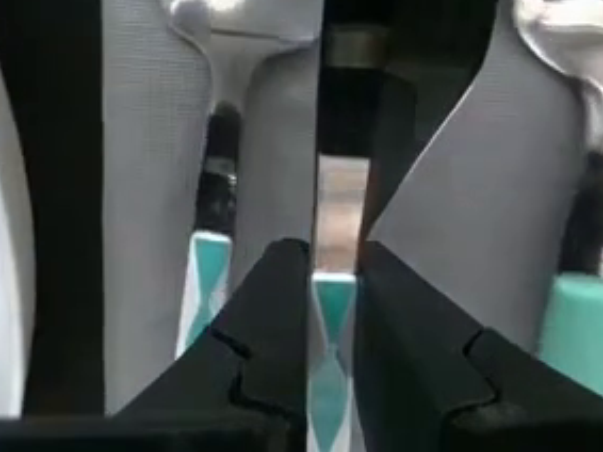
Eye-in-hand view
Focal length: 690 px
the teal-handled knife at pixel (324, 340) depth estimate (inches): 4.4
depth to the point at (320, 47) (inches): 3.9
the point at (565, 43) to the teal-handled knife at pixel (324, 340) dist (inches): 2.2
lens-to-point at (565, 43) distance (inches): 3.7
Distance (the point at (361, 256), the point at (412, 440)) (inches): 1.3
distance from camera to the point at (197, 120) (inches): 4.4
